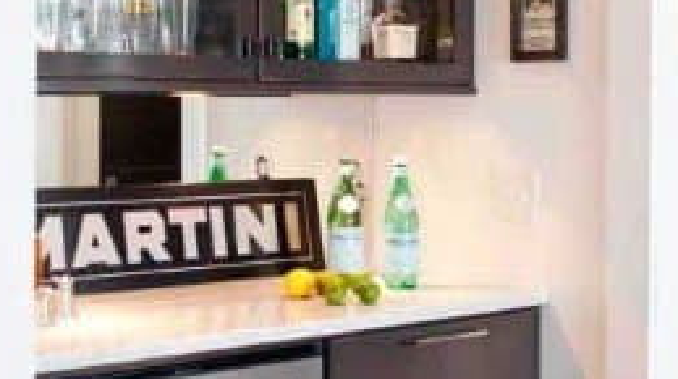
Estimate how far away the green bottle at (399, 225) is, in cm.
290.2
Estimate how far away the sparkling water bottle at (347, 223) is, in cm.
298.4
